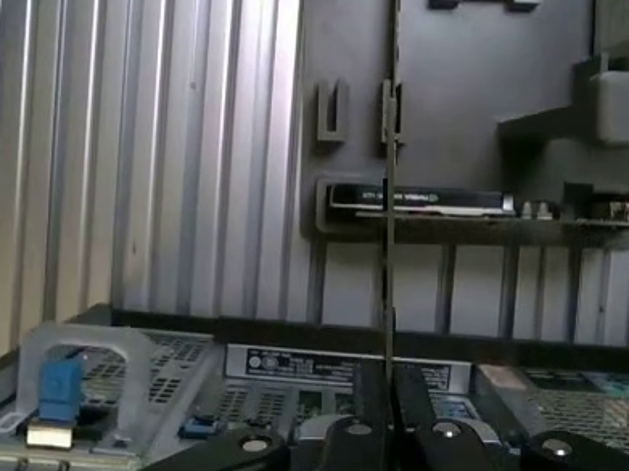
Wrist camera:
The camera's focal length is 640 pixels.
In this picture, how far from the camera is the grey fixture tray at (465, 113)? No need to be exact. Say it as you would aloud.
Thirty-seven centimetres
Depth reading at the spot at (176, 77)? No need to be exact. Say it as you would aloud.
Thirty-eight centimetres
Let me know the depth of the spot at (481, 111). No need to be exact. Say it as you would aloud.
Thirty-seven centimetres
